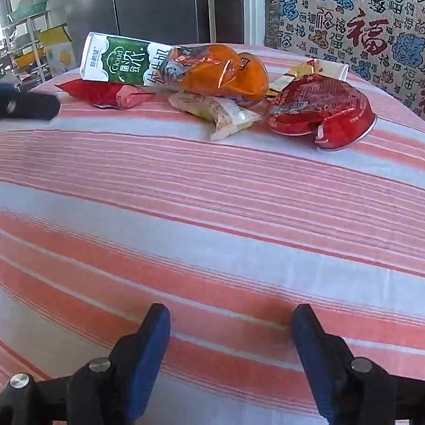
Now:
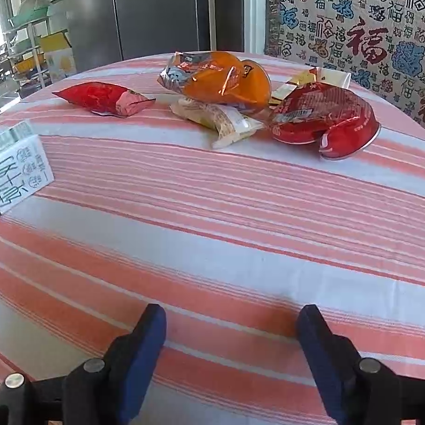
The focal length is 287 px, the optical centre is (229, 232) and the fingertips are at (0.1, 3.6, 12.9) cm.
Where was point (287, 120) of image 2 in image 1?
[283, 112]
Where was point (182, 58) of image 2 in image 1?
[180, 52]
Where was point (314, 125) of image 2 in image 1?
[309, 116]
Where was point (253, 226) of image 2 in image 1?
[249, 216]
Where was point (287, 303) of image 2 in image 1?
[282, 292]
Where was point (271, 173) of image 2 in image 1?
[267, 164]
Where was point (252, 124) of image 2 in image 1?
[249, 116]
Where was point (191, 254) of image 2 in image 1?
[189, 244]
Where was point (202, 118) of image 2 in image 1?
[200, 110]
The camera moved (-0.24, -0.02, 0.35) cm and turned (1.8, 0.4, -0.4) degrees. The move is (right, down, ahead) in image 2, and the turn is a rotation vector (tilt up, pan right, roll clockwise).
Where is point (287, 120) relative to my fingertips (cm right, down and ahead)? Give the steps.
In image 1: (283, 112)
Lens distortion: too large to triangulate
Estimated depth ≈ 18.0 cm
Right of the camera ≈ 3.9 cm
Down from the camera ≈ -7.5 cm
Offset = (right, down, depth) - fingertips = (3.9, -7.5, 18.0) - (0.1, 3.6, 12.9) = (3.8, -11.1, 5.1) cm
Is that point where the fingertips would close? no
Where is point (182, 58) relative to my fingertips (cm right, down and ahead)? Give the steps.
In image 1: (180, 52)
Lens distortion: too large to triangulate
Estimated depth ≈ 19.7 cm
Right of the camera ≈ -3.8 cm
Down from the camera ≈ -13.9 cm
Offset = (right, down, depth) - fingertips = (-3.8, -13.9, 19.7) - (0.1, 3.6, 12.9) = (-3.9, -17.5, 6.8) cm
Is that point where the fingertips would close? no
